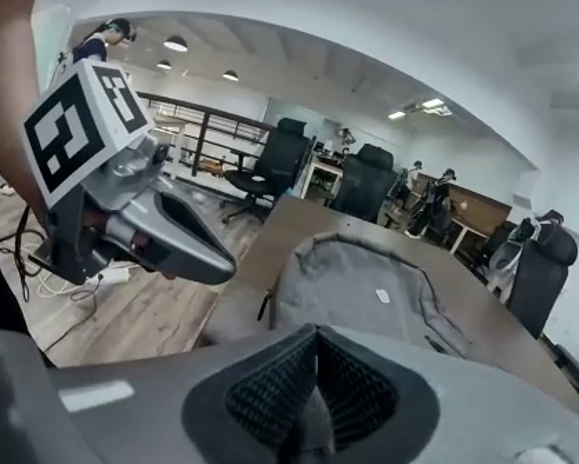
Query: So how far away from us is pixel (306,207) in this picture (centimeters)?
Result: 68.6 centimeters
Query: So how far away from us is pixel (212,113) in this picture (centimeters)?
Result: 219.5 centimeters
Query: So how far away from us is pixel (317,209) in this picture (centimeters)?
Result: 70.4 centimeters
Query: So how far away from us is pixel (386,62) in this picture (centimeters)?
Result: 166.2 centimeters
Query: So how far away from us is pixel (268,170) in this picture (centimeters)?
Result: 210.2 centimeters
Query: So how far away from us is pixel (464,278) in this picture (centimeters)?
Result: 56.0 centimeters
